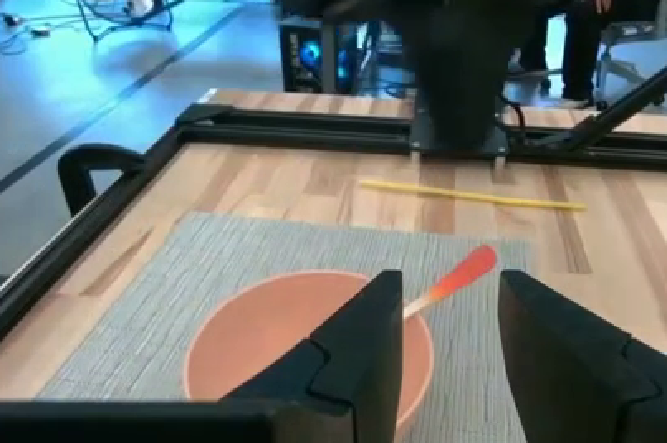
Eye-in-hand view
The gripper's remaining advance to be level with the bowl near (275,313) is 23.1 cm.
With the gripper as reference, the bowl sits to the left.
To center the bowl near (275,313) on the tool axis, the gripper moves 10.3 cm to the left and 14.4 cm down.
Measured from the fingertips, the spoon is 26.0 cm away.
